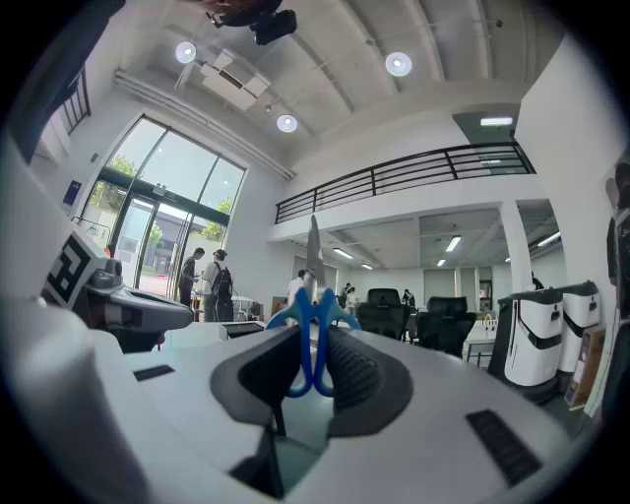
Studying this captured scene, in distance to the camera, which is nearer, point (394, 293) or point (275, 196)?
point (394, 293)

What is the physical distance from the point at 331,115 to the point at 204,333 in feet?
17.601

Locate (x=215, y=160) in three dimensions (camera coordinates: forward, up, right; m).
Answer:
(3.349, 2.623, -2.944)

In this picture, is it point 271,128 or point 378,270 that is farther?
point 378,270

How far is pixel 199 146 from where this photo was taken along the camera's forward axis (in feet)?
9.574

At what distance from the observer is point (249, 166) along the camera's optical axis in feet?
13.030

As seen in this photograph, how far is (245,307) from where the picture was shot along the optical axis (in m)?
3.140

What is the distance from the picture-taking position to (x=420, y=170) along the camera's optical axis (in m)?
2.198

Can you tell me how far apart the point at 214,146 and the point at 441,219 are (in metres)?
5.878

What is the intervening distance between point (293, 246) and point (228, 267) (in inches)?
93.86

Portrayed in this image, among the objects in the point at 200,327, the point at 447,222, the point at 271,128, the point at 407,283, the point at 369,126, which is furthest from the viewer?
the point at 407,283

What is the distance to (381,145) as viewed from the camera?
9.279 ft

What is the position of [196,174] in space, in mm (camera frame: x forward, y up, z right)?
(2968, 2032, -3172)

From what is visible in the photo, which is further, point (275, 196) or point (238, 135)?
point (275, 196)

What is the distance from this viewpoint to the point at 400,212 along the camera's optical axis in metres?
2.194

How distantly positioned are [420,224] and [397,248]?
66.78 inches

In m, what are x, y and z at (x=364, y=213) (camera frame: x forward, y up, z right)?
(2.592, 0.719, 0.852)

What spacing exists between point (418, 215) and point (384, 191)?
0.858m

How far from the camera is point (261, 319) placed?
12.782ft

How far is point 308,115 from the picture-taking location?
349.2 centimetres

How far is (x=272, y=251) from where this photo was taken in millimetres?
4550

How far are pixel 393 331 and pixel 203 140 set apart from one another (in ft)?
18.465

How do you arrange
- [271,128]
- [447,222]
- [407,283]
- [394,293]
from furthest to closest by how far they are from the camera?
[407,283]
[271,128]
[447,222]
[394,293]
